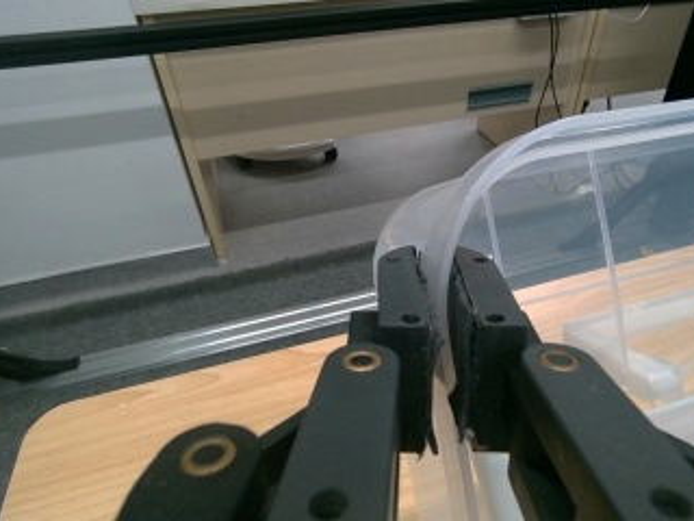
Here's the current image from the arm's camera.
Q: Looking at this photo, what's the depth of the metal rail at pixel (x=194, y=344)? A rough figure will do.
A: approximately 1.2 meters
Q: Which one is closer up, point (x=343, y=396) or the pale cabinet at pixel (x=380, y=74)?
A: point (x=343, y=396)
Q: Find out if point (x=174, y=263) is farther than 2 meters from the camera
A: no
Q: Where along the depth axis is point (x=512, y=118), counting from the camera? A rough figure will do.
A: approximately 1.7 meters
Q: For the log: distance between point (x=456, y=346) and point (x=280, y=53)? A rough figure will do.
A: approximately 1.2 meters
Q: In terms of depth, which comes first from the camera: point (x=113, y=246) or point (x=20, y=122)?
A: point (x=20, y=122)
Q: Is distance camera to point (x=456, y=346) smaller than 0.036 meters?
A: no
